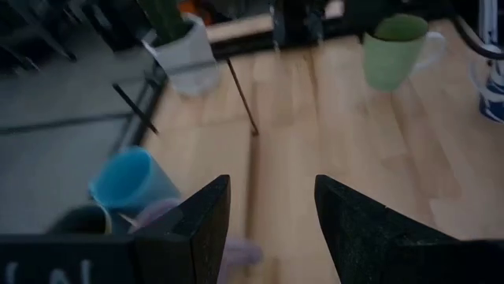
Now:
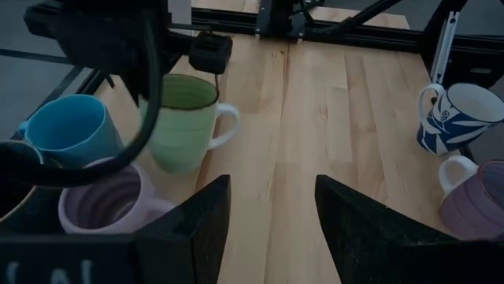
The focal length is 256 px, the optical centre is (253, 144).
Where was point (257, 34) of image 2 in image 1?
[276, 47]
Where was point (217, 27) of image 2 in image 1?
[238, 50]
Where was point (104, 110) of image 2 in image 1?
[150, 158]
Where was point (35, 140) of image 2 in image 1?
[102, 196]
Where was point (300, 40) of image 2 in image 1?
[321, 41]
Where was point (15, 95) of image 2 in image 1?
[86, 155]
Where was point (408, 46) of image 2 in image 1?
[442, 14]
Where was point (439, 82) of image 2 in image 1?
[494, 40]
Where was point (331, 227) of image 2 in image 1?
on the gripper
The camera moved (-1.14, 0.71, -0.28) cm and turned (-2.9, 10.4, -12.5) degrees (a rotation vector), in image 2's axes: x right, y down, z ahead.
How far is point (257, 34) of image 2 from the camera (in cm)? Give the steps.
Match in image 1: (276, 47)
Lens distortion: small
Corrected for the turn = (276, 47) rotated by (2.9, -10.4, 12.5) degrees = (252, 35)
Disparity in x = 252 - 257 = -5 px, too small to triangulate
Depth by eye ≈ 64.9 cm
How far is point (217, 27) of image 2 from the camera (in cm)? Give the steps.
Match in image 1: (238, 50)
Lens distortion: small
Corrected for the turn = (238, 50) rotated by (2.9, -10.4, 12.5) degrees = (213, 27)
Disparity in x = 213 - 217 = -4 px, too small to triangulate
Depth by eye ≈ 66.8 cm
